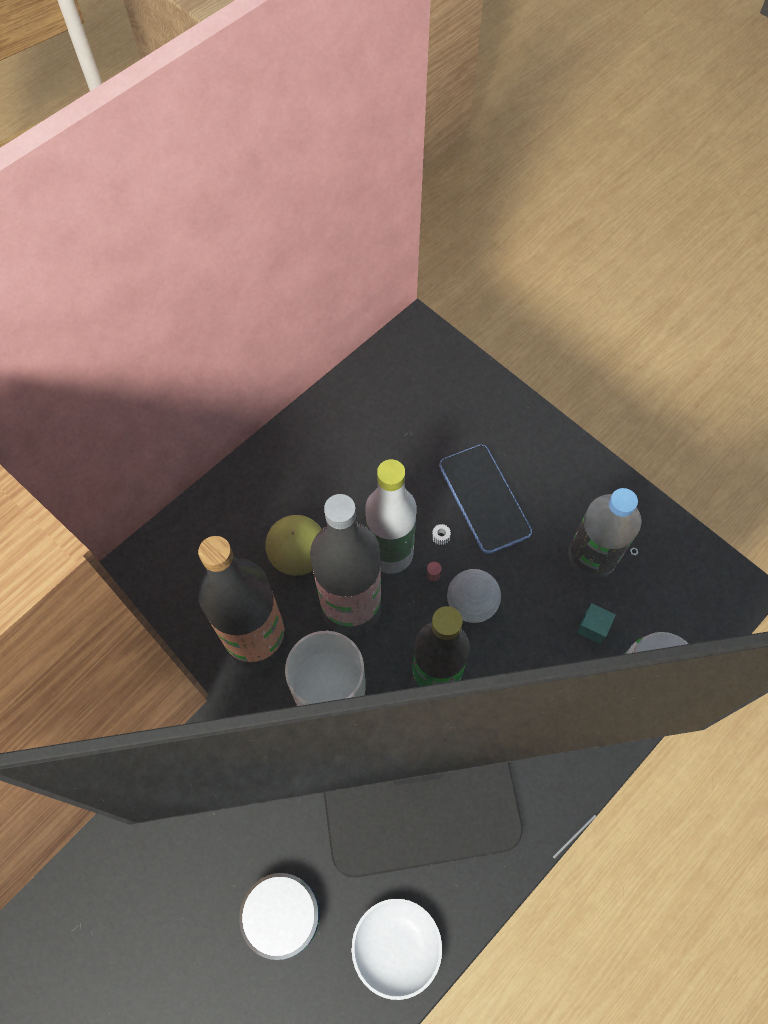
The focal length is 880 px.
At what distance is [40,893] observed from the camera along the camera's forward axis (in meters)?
0.98

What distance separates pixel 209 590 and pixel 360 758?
9.95 inches

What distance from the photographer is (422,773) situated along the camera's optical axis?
0.89 metres

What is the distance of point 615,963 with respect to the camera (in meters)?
1.51

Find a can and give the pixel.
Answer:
[279, 916]

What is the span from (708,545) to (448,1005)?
919 mm

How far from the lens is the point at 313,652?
3.537 feet

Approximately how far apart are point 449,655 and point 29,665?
422mm

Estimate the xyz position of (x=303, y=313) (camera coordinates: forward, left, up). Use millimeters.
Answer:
(1133, 104, 257)

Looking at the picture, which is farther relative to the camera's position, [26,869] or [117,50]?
[117,50]

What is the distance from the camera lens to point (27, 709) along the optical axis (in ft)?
2.36

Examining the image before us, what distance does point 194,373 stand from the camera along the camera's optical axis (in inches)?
41.04

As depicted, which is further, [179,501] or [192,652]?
[179,501]

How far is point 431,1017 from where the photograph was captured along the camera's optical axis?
148.0cm

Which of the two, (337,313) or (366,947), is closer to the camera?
(366,947)

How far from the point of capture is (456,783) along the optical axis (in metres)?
1.02

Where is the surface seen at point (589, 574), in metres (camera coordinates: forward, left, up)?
(1.125, -0.264, -0.080)

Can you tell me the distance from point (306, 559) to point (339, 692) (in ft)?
0.55
